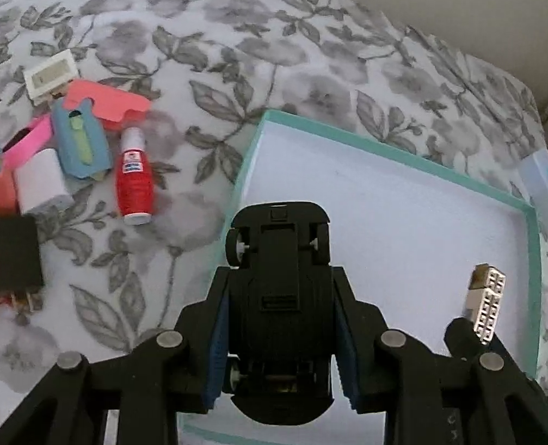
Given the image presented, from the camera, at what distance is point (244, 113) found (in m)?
0.274

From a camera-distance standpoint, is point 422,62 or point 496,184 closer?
point 496,184

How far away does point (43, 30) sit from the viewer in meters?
0.268

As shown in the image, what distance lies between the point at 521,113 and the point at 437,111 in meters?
0.185

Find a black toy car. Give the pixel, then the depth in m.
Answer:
[278, 254], 0.103 m

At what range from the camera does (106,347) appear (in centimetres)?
19.8

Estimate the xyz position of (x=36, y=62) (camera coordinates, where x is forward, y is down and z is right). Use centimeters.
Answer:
(25.3, -15.9, -25.0)

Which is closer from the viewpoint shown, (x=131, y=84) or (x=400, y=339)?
(x=400, y=339)

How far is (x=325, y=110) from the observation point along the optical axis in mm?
290

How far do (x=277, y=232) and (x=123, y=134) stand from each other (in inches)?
7.43

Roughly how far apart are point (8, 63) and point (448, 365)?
0.430 meters

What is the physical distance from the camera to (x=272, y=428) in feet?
0.657

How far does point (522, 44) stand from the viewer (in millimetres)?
364

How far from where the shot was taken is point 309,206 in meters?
0.109

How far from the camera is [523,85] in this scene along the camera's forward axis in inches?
15.25

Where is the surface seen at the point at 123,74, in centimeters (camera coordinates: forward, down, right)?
(26.5, -13.4, -14.0)

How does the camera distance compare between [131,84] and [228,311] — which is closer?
[228,311]

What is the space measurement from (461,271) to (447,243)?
1.15 inches
